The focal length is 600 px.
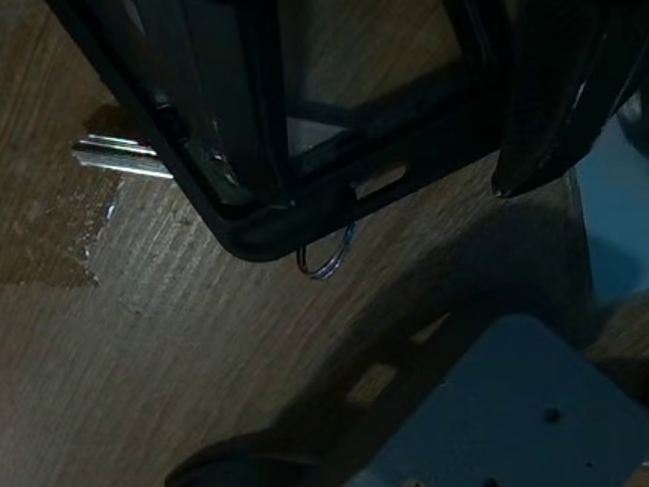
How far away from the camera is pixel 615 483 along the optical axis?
0.120 meters

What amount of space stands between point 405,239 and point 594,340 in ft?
0.206

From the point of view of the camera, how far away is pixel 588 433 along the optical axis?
119mm

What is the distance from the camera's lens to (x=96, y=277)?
0.441 feet

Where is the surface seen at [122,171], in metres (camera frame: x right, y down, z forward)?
(-0.041, -0.014, 0.121)

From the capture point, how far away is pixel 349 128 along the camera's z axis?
0.119 metres

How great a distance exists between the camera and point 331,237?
0.132 meters

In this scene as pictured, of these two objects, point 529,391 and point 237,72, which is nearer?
point 237,72

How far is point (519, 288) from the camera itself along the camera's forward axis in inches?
5.63

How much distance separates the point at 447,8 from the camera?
108 mm

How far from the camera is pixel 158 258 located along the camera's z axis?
0.133 metres

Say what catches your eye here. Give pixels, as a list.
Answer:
- small metal ring (330, 255)

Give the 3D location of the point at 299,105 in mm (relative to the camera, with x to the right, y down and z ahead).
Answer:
(-5, -27, 116)

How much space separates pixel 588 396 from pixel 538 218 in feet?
0.132

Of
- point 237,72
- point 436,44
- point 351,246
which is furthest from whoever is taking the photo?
point 351,246

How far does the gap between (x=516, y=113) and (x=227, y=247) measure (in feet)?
0.207

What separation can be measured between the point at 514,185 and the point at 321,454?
11.0cm

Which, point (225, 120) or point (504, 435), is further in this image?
point (504, 435)
